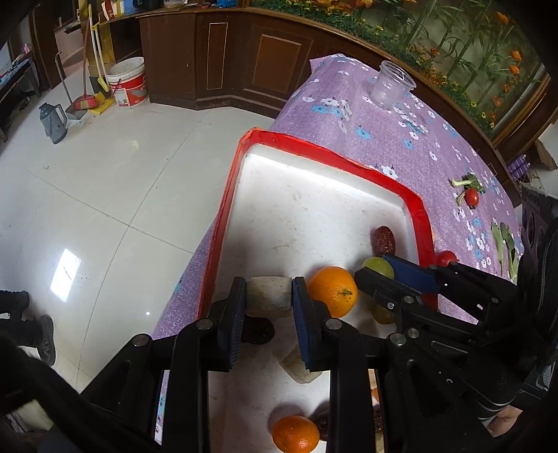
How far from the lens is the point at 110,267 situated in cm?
79.3

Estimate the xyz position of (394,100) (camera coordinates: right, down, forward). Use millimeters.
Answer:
(243, -245, 306)

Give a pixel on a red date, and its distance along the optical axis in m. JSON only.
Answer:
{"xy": [383, 240], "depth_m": 0.169}

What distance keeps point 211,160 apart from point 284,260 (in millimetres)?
1100

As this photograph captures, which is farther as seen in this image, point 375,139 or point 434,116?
point 434,116

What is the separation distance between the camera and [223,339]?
71 mm

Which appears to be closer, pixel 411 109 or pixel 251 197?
pixel 251 197

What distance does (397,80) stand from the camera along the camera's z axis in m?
0.259

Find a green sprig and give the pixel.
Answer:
(475, 183)

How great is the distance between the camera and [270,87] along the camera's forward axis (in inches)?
45.80

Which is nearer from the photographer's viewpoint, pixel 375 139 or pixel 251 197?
pixel 251 197

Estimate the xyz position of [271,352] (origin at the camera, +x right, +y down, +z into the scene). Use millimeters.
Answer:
(2, 85, 130)

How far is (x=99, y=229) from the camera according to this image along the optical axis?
0.848 metres

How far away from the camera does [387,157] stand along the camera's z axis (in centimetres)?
26.0

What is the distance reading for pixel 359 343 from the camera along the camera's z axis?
2.54 inches

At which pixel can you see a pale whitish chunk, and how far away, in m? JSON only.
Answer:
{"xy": [269, 296], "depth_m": 0.120}

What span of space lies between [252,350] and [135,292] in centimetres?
88.7

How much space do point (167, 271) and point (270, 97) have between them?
120.5 centimetres

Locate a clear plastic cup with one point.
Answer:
[390,85]

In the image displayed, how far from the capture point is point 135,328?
717mm

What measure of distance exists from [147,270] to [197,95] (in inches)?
44.25
